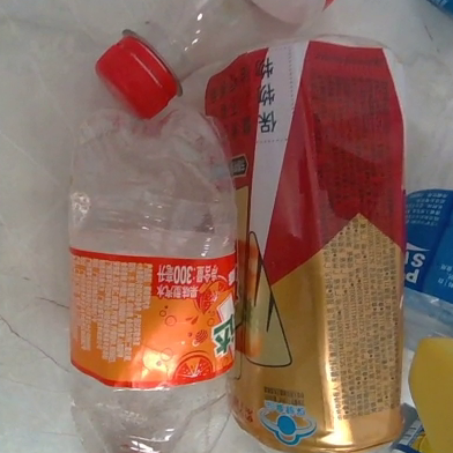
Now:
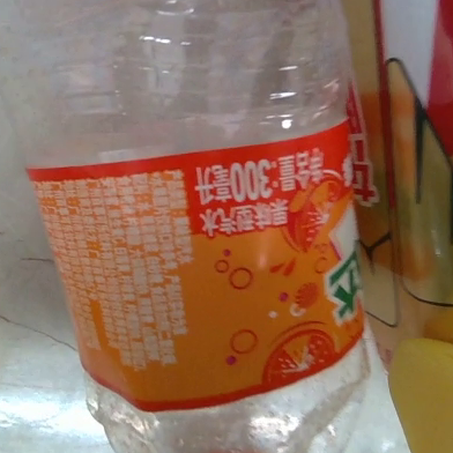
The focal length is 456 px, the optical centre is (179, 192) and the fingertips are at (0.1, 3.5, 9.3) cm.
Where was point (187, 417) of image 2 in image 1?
[130, 393]
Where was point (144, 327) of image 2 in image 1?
[118, 339]
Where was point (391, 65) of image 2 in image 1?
[251, 234]
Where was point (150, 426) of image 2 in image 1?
[109, 397]
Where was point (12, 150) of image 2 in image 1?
[47, 231]
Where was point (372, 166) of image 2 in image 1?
[239, 283]
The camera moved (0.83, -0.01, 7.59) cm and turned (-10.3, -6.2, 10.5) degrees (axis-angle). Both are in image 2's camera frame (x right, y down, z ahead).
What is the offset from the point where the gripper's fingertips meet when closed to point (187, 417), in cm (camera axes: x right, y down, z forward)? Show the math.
Same point in image 1: (130, 393)
Lens distortion: small
Corrected for the turn = (130, 393) rotated by (10.3, 6.2, -10.5) degrees = (209, 302)
Parallax in y = 302 - 417 = -115 px
Pixels from centre = 302 - 192 = 110 px
Depth = (focal length × move down - pixels from centre × move ahead) / parallax = (456 × (-0.01) - 110 × 7.59) / (-115) = (-4.56 - 834.9) / (-115) = -839.46 / (-115) = 7.3 cm
Right of the camera = (x - centre x) × depth / focal length = (187 - 179) × 7.3 / 456 = 0.1 cm
Down from the camera = (y - centre y) × depth / focal length = (417 - 192) × 7.3 / 456 = 3.6 cm
From the fingertips = (right, down, depth) - fingertips = (0.1, 3.6, 7.3) - (0.1, 3.5, 9.3) = (0.0, 0.1, -2.0) cm
Is that point where the fingertips would close? yes
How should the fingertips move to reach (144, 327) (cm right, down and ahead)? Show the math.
Same point in image 1: (118, 339)
Lens distortion: small
Corrected for the turn = (118, 339) rotated by (10.3, 6.2, -10.5) degrees = (188, 256)
Parallax in y = 256 - 327 = -71 px
Pixels from centre = 256 - 192 = 64 px
Depth = (focal length × move down - pixels from centre × move ahead) / parallax = (456 × (-0.01) - 64 × 7.59) / (-71) = (-4.56 - 485.76) / (-71) = -490.32 / (-71) = 6.9 cm
Right of the camera = (x - centre x) × depth / focal length = (144 - 179) × 6.9 / 456 = -0.5 cm
Down from the camera = (y - centre y) × depth / focal length = (327 - 192) × 6.9 / 456 = 2.0 cm
From the fingertips = (right, down, depth) - fingertips = (-0.5, 2.0, 6.9) - (0.1, 3.5, 9.3) = (-0.6, -1.5, -2.4) cm
Is that point where the fingertips would close? no
